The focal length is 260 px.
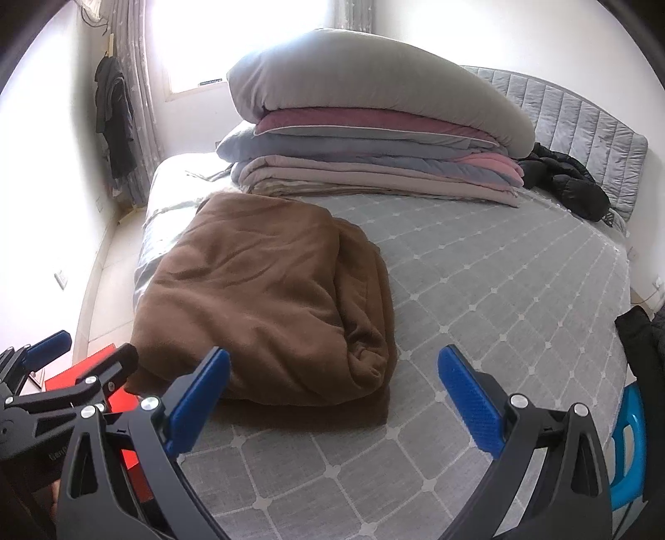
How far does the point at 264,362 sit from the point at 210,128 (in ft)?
8.455

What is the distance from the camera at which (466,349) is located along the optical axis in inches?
10.82

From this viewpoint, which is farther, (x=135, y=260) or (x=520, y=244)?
(x=135, y=260)

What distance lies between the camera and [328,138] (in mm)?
627

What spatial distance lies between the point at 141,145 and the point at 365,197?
7.532 feet

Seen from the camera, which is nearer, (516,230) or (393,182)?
(516,230)

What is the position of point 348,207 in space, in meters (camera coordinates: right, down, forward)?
(0.027, -0.163, 0.548)

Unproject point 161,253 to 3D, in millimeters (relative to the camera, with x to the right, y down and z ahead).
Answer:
(-330, -53, 403)

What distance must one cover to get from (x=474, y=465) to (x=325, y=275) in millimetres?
262

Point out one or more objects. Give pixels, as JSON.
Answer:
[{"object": "blue chair", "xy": [631, 452]}]

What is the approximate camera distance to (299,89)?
528 mm

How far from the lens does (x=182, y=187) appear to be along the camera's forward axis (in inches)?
26.89

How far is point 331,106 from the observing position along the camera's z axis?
580mm

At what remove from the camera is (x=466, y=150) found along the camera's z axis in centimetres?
62.6

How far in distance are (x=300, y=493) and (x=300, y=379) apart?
106mm

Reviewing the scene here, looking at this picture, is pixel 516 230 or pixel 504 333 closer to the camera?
pixel 504 333

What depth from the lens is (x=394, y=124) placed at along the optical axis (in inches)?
23.51

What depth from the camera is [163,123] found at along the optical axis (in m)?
1.617
